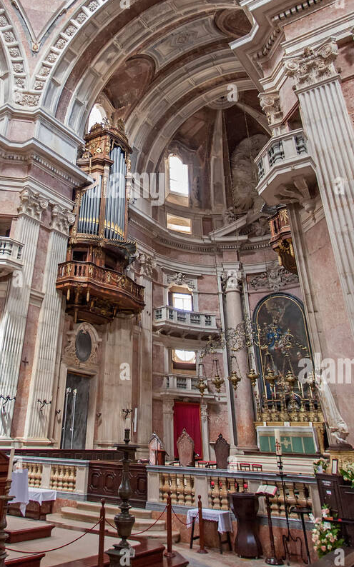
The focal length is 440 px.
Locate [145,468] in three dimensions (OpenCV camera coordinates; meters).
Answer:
(-0.65, 3.43, 8.99)

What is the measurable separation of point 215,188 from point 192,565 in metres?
17.6

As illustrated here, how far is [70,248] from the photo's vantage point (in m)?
15.1

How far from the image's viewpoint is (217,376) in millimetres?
13226

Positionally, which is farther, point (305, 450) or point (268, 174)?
point (305, 450)

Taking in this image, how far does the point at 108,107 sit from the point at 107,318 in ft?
31.3

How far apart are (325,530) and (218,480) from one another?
93.9 inches

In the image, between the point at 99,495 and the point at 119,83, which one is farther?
the point at 119,83

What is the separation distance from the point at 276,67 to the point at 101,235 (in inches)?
320

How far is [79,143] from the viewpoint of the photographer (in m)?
15.9

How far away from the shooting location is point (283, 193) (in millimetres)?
8389

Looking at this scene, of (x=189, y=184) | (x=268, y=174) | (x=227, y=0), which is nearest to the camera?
(x=268, y=174)

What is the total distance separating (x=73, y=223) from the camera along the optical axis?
15.1 meters

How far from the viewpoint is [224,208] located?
851 inches

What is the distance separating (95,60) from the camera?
52.6 ft

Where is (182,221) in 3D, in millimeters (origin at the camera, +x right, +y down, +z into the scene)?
(199, -3056, 21199)

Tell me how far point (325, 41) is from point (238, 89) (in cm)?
1338

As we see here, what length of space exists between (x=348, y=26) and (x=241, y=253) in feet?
44.1

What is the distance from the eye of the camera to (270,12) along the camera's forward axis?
8661 millimetres

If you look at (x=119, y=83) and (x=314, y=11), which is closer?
(x=314, y=11)

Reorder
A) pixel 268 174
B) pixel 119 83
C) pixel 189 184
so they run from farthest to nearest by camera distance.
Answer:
pixel 189 184 > pixel 119 83 > pixel 268 174

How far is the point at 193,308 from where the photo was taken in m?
20.1

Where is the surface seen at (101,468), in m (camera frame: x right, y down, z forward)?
(-1.54, 3.58, 9.28)
